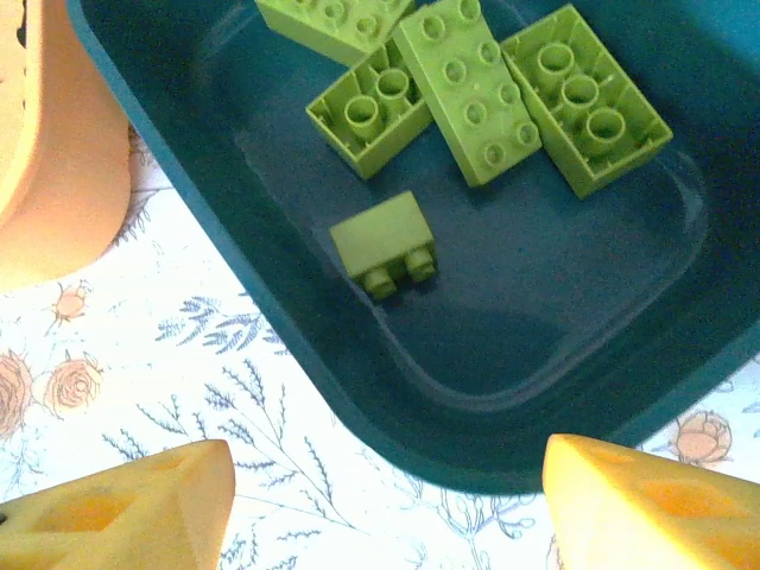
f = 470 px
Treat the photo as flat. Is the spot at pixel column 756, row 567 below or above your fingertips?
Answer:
Below
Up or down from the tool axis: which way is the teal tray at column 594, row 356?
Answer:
Down
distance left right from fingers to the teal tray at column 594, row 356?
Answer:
2.9 in to the right
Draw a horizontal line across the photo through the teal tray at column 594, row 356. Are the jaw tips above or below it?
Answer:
Below
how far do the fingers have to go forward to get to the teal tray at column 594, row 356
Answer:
About 2.7 in
